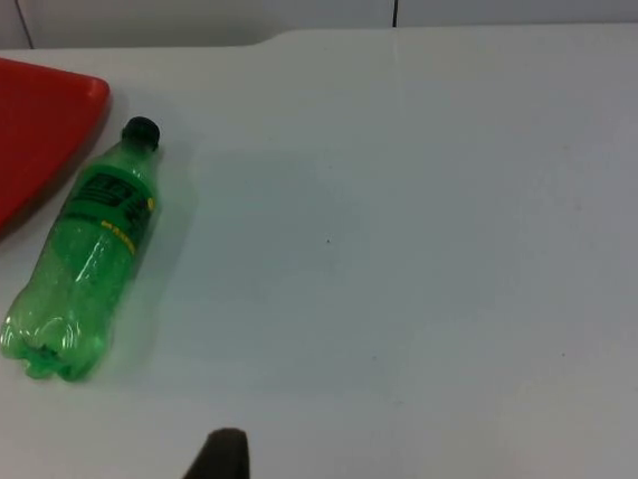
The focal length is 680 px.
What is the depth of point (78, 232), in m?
0.466
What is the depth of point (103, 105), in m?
0.633
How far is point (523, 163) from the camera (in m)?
0.585
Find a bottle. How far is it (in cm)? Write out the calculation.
Position in the image: (58, 321)
Edges: (52, 228), (132, 270)
Apparent size = √((132 − 52)² + (270 − 228)²) = 90 px
Actual size ≈ 6.2 cm
Distance = focal length × actual size ÷ apparent size = 680 × 6.2 ÷ 90 = 46.8 cm
